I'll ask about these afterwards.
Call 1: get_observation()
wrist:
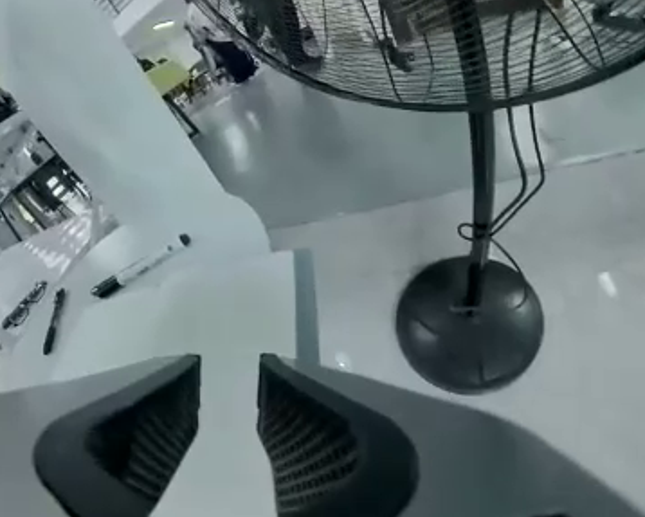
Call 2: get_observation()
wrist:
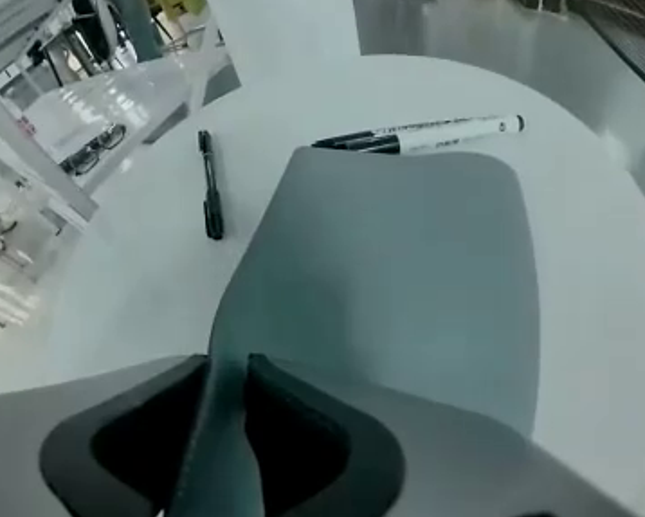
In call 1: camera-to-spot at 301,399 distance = 0.083 m.
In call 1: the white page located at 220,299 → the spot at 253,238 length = 0.070 m.
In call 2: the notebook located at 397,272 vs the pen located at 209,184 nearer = The notebook.
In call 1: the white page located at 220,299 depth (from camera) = 0.212 m.
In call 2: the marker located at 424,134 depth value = 0.191 m.
